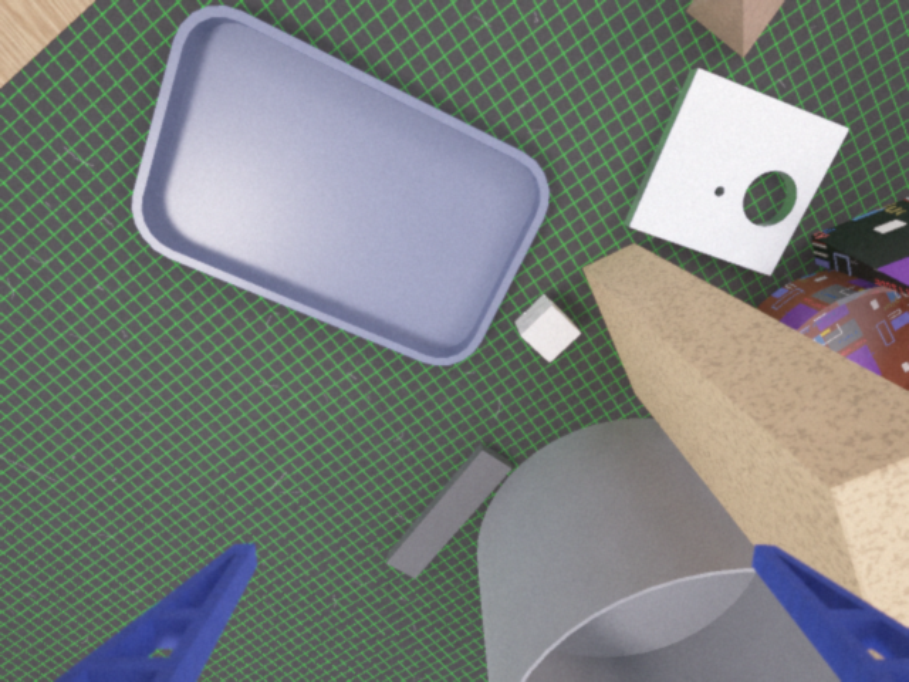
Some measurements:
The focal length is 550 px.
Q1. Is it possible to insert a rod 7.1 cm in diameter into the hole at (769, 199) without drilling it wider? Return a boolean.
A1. false

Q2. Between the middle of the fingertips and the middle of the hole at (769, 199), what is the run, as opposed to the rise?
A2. 20.9 cm

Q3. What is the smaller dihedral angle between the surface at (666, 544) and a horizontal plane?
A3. 90 degrees

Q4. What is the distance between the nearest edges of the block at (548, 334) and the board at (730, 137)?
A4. 7.1 cm

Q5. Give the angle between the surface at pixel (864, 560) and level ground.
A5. 2 degrees

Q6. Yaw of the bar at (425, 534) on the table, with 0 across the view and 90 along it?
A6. 54 degrees

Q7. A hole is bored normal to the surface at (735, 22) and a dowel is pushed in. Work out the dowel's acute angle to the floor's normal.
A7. 90 degrees

